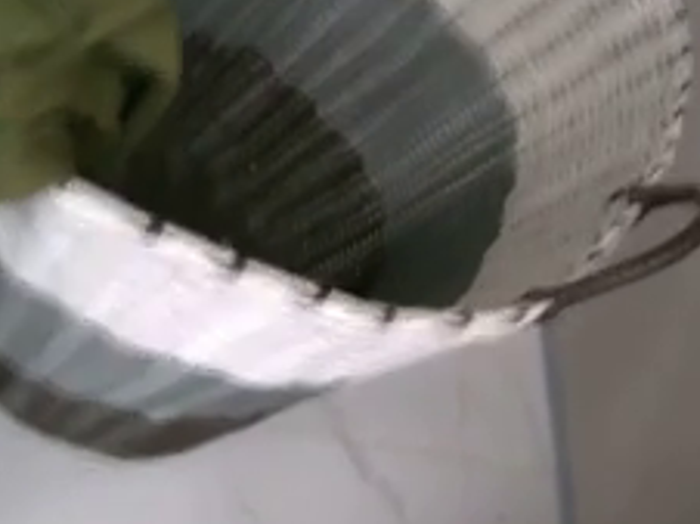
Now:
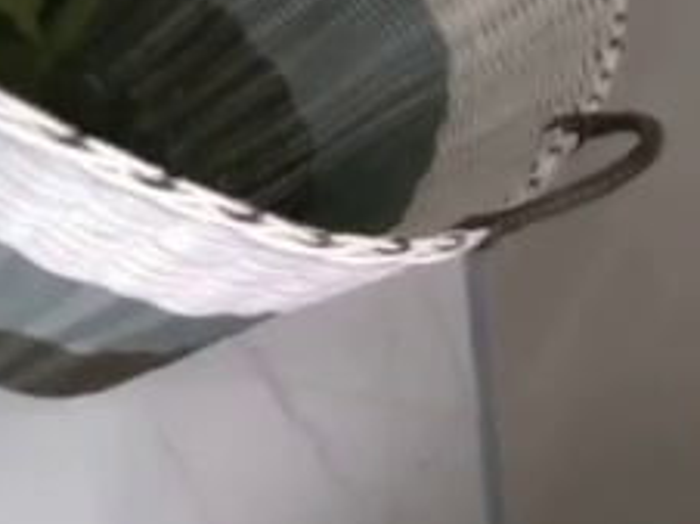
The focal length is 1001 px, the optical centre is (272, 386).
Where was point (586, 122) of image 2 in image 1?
[649, 193]
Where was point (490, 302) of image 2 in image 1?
[565, 365]
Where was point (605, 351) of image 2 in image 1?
[684, 410]
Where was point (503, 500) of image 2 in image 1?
out of view
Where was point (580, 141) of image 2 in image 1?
[643, 212]
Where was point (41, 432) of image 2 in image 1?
[122, 492]
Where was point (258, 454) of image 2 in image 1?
[334, 513]
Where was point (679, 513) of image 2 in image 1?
out of view
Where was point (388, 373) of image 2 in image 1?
[464, 432]
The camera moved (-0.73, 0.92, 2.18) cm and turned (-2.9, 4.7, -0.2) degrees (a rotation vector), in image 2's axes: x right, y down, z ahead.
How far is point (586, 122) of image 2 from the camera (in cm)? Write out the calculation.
In image 1: (649, 193)
Lens distortion: small
With the camera's turn undone = (649, 193) rotated by (2.9, -4.7, 0.2) degrees = (562, 147)
Parallax in y = 147 - 122 = 25 px
Pixels from centre = 147 - 386 = -239 px
Depth = (focal length * move down - pixels from centre * move ahead) / parallax = (1001 * 0.92 - (-239) * 2.18) / 25 = (920.92 - (-521.02)) / 25 = 1441.94 / 25 = 57.7 cm
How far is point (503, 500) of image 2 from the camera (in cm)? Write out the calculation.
In image 1: out of view, so can't triangulate
Depth by eye ~ 119.2 cm
